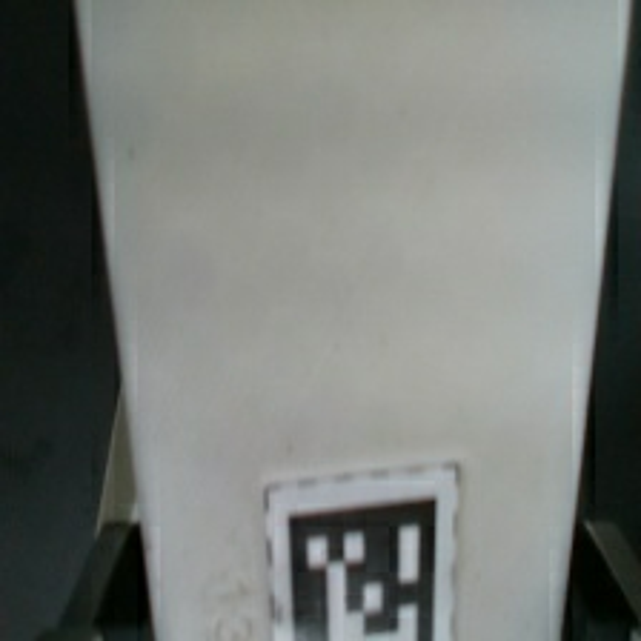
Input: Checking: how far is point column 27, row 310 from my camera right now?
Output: around 20.1 centimeters
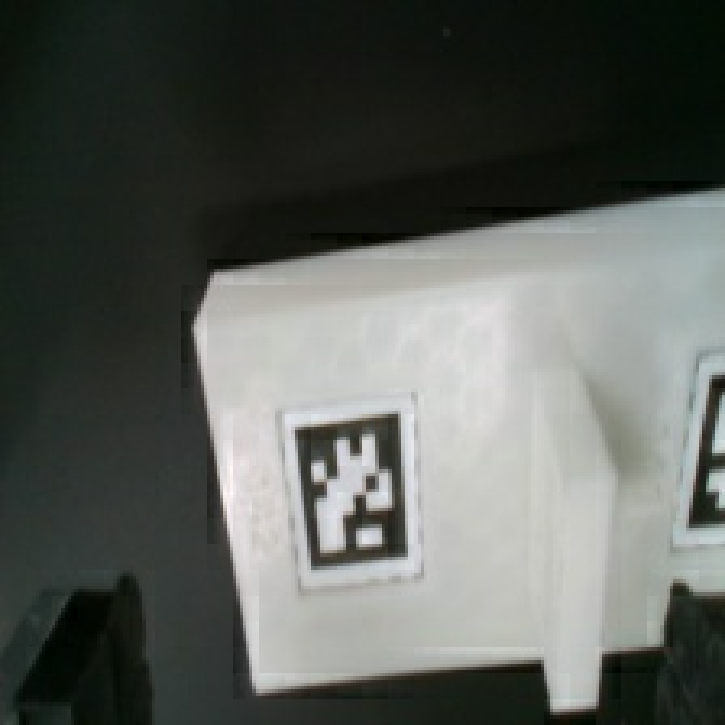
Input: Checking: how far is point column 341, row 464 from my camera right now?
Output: around 9.8 centimeters
